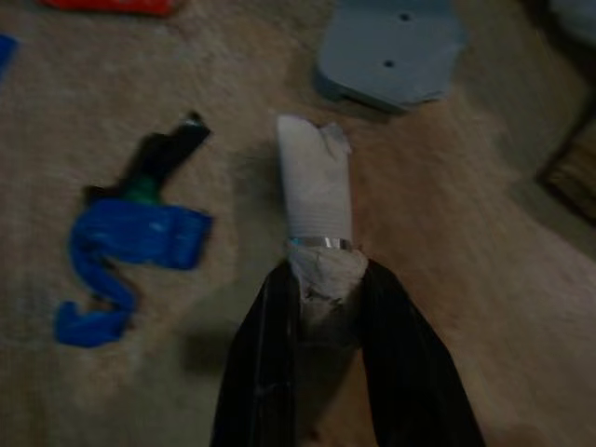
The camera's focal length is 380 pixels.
**What depth would a depth sensor at the camera report for the crumpled white paper scrap at column 315, row 192? Answer in a sentence.**
I'd say 10 centimeters.

**Which has the larger distance to the camera, point column 338, row 326 or point column 220, row 183? Tell me briefly.**
Farther: point column 220, row 183

**Based on this photo, what's the distance between the crumpled white paper scrap at column 315, row 192 and point column 338, row 326? Tell me briefly.**
Approximately 3 centimeters.

